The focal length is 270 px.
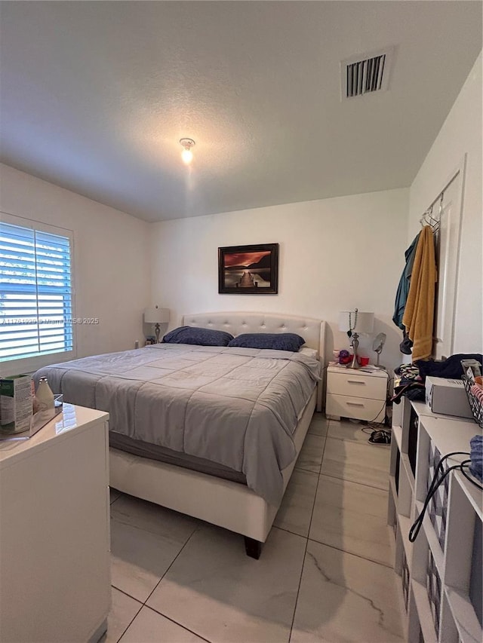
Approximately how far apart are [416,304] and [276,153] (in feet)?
5.41

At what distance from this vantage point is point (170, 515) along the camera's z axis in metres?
1.61

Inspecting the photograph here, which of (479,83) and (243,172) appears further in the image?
(243,172)

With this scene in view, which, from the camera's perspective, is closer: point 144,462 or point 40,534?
point 40,534

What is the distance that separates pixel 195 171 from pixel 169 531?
2845 millimetres

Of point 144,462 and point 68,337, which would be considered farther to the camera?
point 68,337

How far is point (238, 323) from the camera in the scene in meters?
3.64

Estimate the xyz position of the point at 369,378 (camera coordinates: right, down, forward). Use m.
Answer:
(1.30, 0.58, 2.73)

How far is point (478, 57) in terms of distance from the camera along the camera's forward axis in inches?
53.3

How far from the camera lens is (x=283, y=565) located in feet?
4.27

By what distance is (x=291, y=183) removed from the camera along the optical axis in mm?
2830

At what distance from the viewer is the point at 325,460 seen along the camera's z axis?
2.16 m

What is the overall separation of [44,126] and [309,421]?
318 cm

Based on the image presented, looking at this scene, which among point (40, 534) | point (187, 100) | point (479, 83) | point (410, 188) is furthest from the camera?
point (410, 188)

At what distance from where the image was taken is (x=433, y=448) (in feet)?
2.90

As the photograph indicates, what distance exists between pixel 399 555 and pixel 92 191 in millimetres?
3974

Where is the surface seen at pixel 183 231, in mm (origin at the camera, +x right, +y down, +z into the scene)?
(-869, -1363, 4031)

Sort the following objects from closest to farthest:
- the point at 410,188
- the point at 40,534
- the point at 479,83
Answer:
1. the point at 40,534
2. the point at 479,83
3. the point at 410,188

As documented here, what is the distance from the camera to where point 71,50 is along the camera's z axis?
1352mm

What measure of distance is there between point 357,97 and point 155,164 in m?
1.69

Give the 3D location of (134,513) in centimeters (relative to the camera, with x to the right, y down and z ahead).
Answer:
(-65, 116, 162)

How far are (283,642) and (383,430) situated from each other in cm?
204

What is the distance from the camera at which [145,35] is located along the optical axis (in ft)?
4.16
